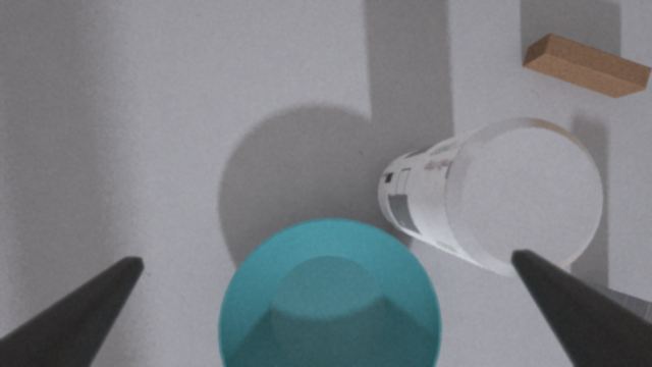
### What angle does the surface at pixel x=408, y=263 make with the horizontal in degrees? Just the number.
59

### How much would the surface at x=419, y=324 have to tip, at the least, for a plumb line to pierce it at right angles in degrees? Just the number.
52

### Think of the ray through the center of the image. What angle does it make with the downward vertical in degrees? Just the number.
3

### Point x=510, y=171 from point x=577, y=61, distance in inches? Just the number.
6.4

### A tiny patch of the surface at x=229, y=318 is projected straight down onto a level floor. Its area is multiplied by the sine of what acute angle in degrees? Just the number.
30

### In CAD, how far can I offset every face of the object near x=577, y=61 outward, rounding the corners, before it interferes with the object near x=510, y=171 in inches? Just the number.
3.3

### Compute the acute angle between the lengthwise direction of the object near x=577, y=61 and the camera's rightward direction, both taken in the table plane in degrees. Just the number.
18

